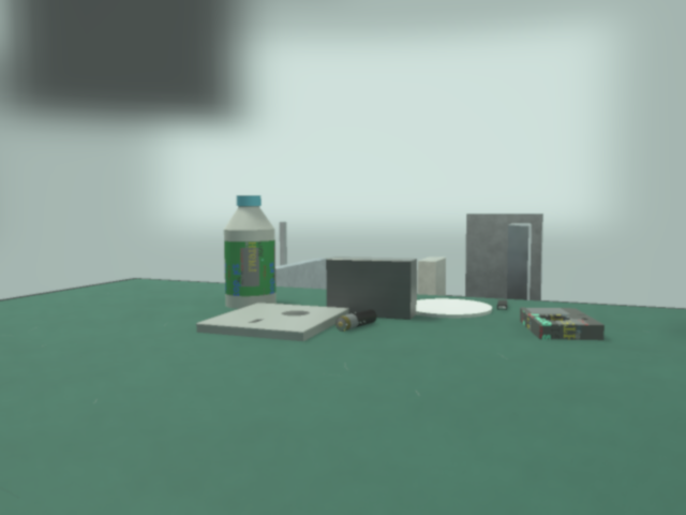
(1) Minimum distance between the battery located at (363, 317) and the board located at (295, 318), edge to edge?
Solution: 1.1 centimetres
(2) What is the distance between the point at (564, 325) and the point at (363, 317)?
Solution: 18.4 centimetres
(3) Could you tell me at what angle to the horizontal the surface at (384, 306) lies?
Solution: 90°
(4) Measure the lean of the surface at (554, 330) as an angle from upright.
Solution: 0°
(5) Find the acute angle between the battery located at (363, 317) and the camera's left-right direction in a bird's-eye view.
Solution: 51°
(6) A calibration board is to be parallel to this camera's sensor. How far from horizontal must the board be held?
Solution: 85°
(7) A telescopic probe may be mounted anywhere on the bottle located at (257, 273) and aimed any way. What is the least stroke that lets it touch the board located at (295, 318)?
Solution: 1.2 centimetres
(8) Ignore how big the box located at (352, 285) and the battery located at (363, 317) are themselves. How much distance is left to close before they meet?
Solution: 2.4 centimetres
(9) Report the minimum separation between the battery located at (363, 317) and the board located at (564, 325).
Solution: 14.7 centimetres
